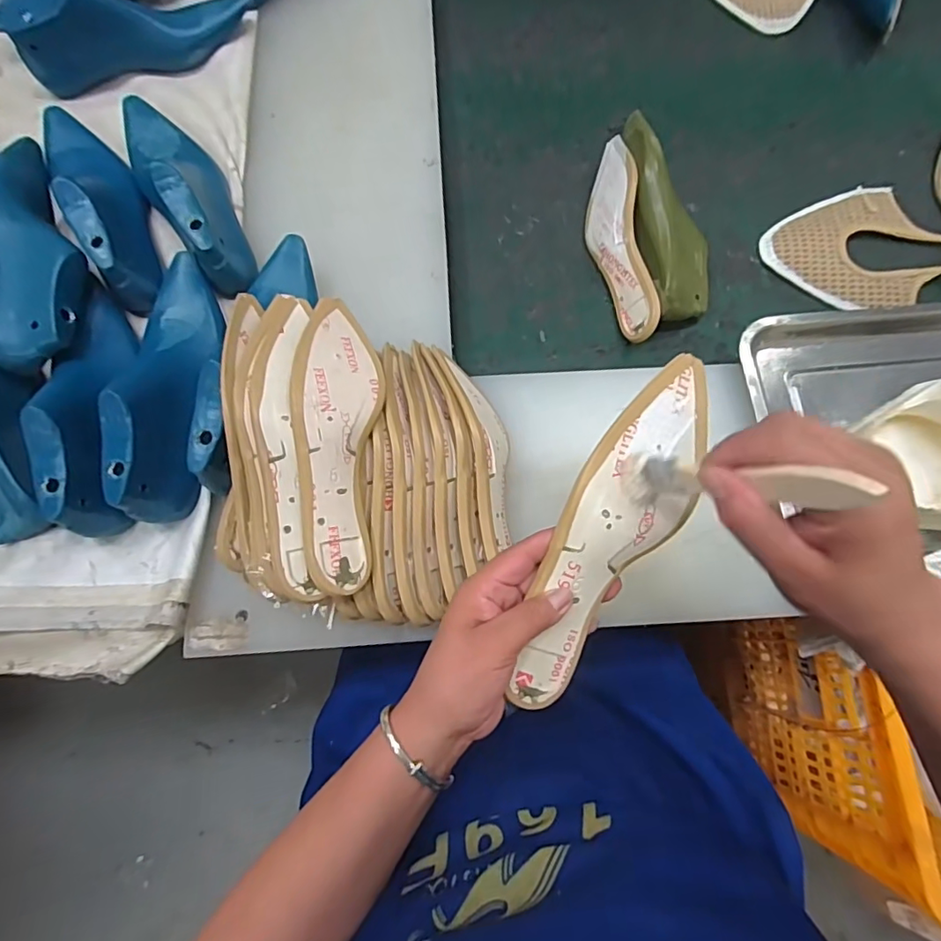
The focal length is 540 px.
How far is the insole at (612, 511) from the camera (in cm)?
34.4
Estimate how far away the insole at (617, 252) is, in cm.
60.2
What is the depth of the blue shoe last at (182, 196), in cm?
53.6
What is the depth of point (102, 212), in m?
0.50
